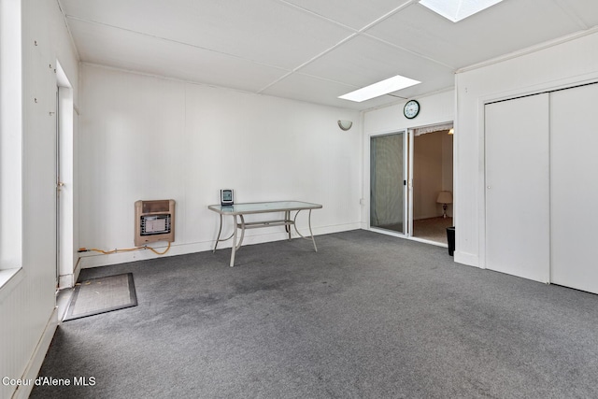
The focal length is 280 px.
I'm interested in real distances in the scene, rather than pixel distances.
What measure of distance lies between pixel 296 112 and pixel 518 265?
409 cm

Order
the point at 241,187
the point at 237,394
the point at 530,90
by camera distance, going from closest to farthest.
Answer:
the point at 237,394 → the point at 530,90 → the point at 241,187

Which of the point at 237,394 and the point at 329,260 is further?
the point at 329,260

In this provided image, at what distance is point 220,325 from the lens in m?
2.20

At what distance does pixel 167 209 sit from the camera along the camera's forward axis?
3.94m

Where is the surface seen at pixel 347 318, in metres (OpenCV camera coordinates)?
(0.40, 0.97, 2.30)

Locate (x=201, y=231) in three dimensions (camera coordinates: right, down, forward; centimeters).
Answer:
(-152, 50, 437)

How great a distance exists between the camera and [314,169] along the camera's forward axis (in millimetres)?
5570

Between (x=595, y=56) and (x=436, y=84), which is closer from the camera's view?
(x=595, y=56)

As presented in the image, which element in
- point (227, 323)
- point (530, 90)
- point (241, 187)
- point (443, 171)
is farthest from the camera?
point (443, 171)

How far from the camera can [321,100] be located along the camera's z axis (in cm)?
527

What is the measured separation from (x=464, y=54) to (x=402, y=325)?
123 inches

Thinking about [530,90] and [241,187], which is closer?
[530,90]

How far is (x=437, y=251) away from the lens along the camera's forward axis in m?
4.38

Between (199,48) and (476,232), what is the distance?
4059 mm

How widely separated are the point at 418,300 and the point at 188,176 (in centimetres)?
347

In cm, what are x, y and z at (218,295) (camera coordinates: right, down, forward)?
(-80, 95, 276)

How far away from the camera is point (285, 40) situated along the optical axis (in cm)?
293

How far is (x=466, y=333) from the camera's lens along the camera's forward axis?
82.0 inches

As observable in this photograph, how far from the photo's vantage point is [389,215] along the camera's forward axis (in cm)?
574

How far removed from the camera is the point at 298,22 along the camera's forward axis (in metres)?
2.60

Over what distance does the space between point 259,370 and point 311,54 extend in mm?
3186

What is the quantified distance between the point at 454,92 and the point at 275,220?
3.45 meters
